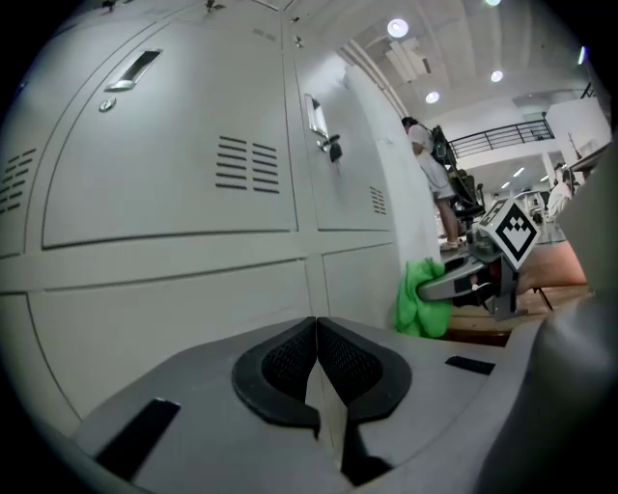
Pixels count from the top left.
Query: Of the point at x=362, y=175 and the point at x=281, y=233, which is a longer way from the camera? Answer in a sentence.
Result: Of the pair the point at x=362, y=175 and the point at x=281, y=233, the one farther out is the point at x=362, y=175.
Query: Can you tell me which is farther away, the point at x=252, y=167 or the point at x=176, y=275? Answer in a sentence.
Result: Given the point at x=252, y=167 and the point at x=176, y=275, the farther one from the lens is the point at x=252, y=167.
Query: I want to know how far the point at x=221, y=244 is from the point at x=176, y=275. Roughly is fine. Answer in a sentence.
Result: The distance separating the point at x=221, y=244 and the point at x=176, y=275 is roughly 4cm.
